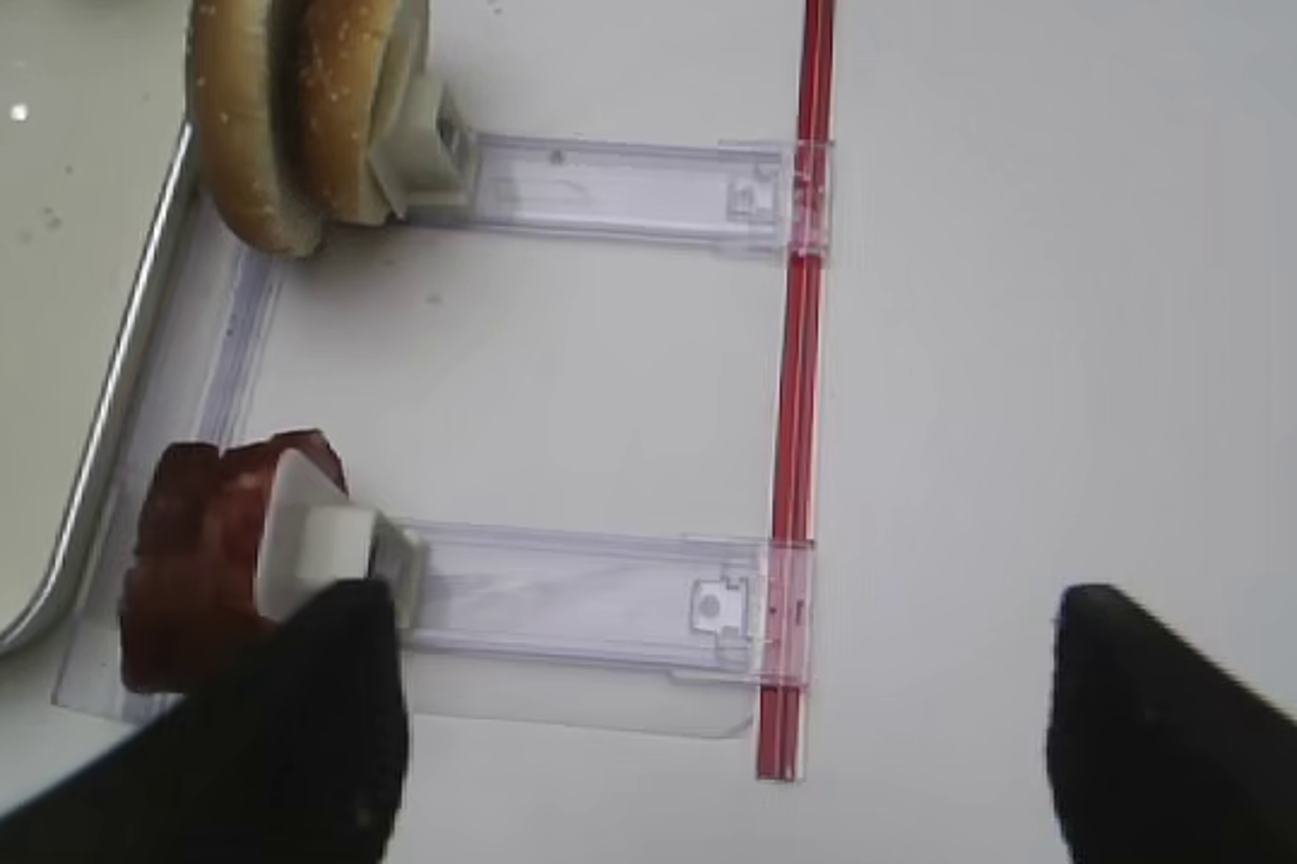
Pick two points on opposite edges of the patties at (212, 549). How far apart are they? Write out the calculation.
Physical span ≈ 6.2 cm
Endpoints: (140, 692), (268, 441)
Apparent span = √((268 − 140)² + (692 − 441)²) = 282 px
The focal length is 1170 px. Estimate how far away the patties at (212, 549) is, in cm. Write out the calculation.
Depth = focal length × physical span ÷ apparent span = 1170 × 6.2 ÷ 282 = 25.7 cm
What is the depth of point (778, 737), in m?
0.301
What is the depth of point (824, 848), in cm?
29.2
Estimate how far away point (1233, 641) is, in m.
0.311
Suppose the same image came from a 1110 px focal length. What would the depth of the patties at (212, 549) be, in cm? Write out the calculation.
Depth = focal length × physical span ÷ apparent span = 1110 × 6.2 ÷ 282 = 24.4 cm
